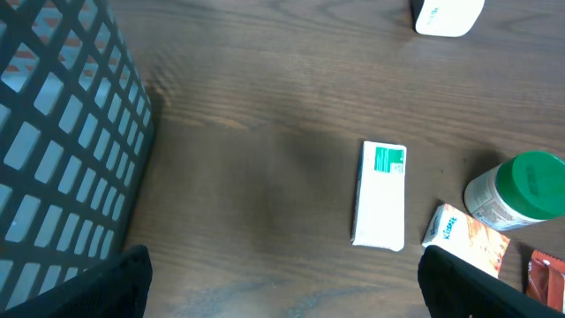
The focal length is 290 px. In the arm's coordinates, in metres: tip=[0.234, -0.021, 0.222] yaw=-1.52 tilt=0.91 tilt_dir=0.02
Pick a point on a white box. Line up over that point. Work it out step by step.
White box: pixel (380, 204)
Spot straight below the gripper: (273, 286)
Offset right in the image ≈ 0.116 m
Offset up in the image ≈ 0.083 m
Image right, in the arm's axes = (cos(yaw), sin(yaw)) = (cos(-1.52), sin(-1.52)) = (0.051, -0.999)
Image up, in the arm's axes = (-sin(yaw), cos(yaw)) = (0.999, 0.051)
Move = offset right × image right + offset up × image up = 0.116 × (0.051, -0.999) + 0.083 × (0.999, 0.051) = (0.089, -0.112) m
Target = tip + move = (0.234, -0.021) + (0.089, -0.112) = (0.323, -0.133) m
Length of the move = √(0.089² + (-0.112)²) = 0.143 m
Already lined up (within 0.02 m)? 0.143 ≥ 0.02, so no
